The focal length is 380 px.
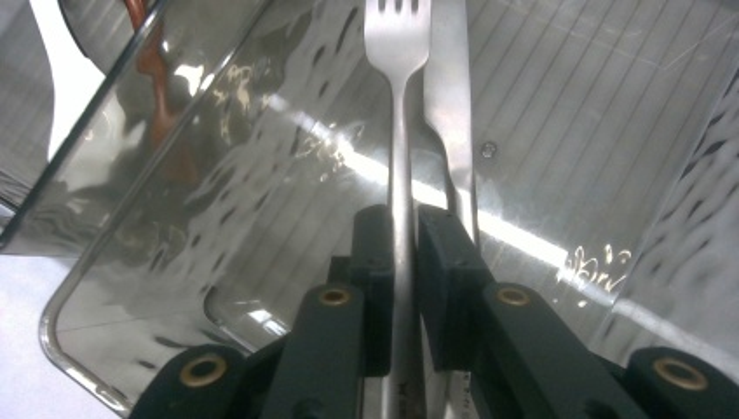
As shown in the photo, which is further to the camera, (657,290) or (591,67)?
(591,67)

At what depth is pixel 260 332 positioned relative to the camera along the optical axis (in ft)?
0.538

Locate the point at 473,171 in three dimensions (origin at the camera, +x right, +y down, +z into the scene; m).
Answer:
(0.045, -0.017, 0.162)

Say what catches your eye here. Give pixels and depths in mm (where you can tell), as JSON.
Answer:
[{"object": "fork", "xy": [398, 131]}, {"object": "knife", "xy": [452, 96], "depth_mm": 168}]

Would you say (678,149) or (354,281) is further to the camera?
(678,149)

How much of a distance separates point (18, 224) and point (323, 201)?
102 mm

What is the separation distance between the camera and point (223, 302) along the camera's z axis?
0.166 m

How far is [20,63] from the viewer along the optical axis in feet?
0.647

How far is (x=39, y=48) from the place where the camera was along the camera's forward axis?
0.649 ft

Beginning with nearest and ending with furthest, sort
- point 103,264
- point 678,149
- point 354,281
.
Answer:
point 354,281 → point 103,264 → point 678,149

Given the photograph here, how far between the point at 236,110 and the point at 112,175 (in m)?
0.046

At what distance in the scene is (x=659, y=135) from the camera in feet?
0.543

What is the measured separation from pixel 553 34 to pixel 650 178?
0.080 m

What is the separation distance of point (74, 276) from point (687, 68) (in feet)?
0.803

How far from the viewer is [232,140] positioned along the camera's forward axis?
0.122m

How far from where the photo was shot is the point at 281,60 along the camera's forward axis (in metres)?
0.124

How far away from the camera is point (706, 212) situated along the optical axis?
0.131 meters

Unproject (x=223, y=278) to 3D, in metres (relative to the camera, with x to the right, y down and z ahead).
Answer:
(-0.064, 0.030, 0.168)
